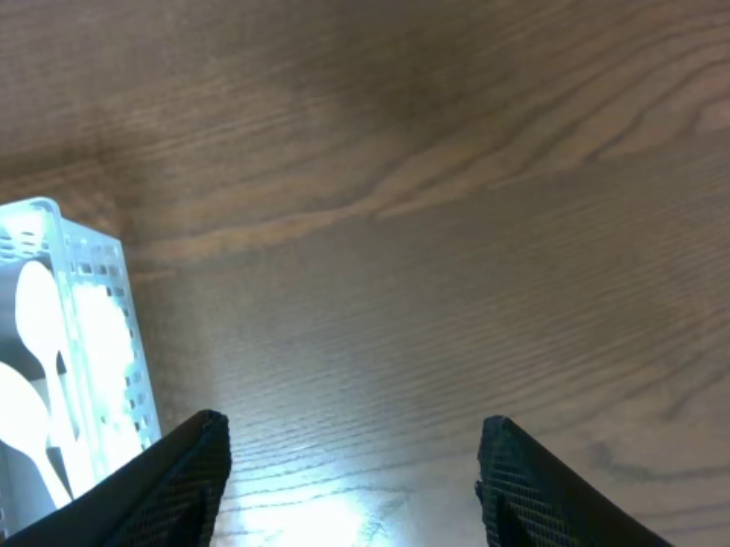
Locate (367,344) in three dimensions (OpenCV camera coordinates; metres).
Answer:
(0.001, 0.046, 0.326)

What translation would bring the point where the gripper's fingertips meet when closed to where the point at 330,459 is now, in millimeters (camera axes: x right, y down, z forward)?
(-20, 88, 228)

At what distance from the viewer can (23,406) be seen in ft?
0.98

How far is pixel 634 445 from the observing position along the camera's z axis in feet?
1.08

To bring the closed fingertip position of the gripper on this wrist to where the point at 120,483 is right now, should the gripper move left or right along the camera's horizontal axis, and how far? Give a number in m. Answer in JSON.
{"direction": "left", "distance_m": 0.030}

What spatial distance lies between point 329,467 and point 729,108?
36.1 centimetres

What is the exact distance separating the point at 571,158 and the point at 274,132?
200mm

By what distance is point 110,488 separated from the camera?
0.212 feet

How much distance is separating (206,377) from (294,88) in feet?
0.66

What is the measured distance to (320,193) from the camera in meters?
0.33

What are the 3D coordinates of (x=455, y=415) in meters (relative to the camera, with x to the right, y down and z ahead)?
(0.059, 0.093, 0.326)

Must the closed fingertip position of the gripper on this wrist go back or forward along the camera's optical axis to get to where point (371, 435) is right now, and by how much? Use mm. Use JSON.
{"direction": "forward", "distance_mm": 230}

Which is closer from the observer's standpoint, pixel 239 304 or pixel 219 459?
pixel 219 459

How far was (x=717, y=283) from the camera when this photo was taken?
0.33 meters

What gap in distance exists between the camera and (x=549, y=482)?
6.8 centimetres

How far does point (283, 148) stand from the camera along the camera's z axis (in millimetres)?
329

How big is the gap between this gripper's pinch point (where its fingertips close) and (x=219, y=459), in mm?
27

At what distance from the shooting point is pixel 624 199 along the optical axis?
0.33 m

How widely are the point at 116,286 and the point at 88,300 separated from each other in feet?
0.11

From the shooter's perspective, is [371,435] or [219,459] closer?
[219,459]

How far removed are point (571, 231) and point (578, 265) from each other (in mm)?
23

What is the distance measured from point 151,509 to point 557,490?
5.6 cm

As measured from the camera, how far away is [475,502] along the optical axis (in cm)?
32.5

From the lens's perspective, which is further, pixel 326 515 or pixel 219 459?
pixel 326 515

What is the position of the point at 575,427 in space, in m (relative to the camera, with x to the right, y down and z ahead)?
(0.139, 0.102, 0.328)
